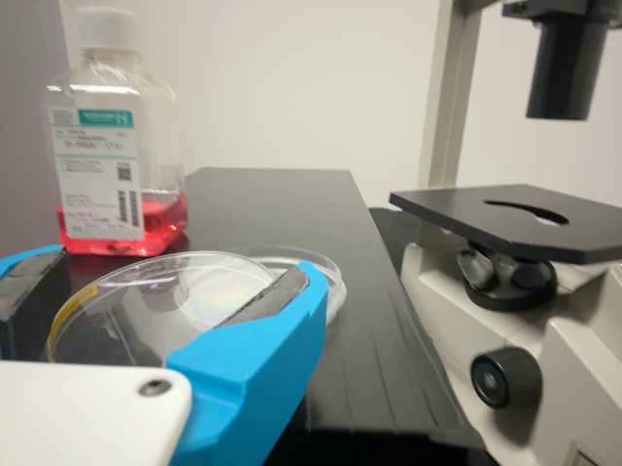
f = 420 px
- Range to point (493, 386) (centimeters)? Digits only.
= 31.7
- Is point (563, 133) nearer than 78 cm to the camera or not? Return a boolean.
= False
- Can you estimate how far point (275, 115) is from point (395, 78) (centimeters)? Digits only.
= 31.3
